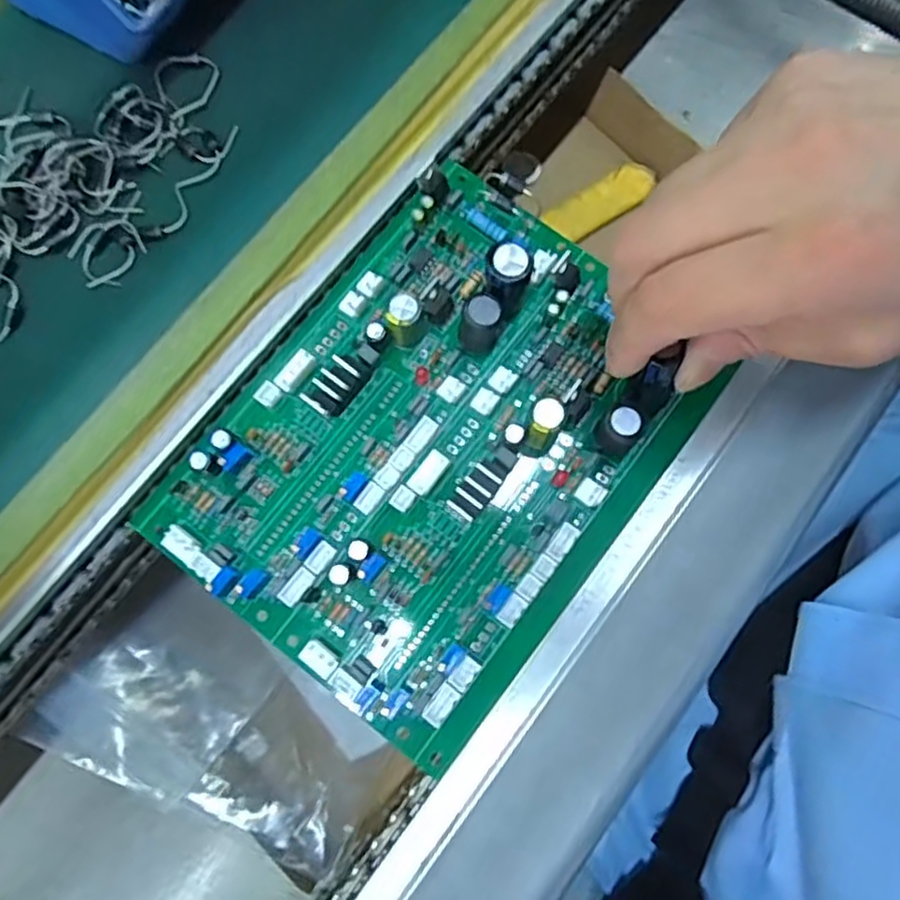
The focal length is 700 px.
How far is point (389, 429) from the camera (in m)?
0.222
